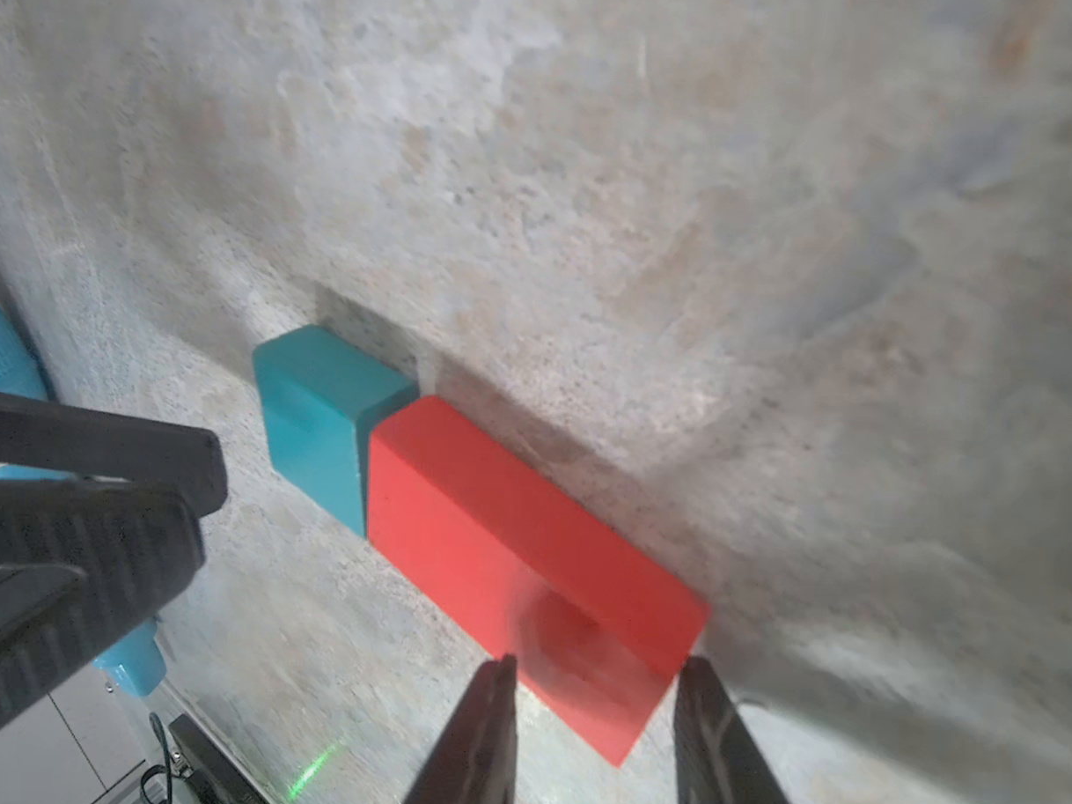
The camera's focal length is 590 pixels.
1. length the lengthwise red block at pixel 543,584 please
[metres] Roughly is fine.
0.06
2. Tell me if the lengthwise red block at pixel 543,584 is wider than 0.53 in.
yes
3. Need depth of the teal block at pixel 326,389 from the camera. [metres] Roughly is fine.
0.11
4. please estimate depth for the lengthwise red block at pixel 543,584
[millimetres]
91
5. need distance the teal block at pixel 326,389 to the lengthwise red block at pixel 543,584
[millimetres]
52
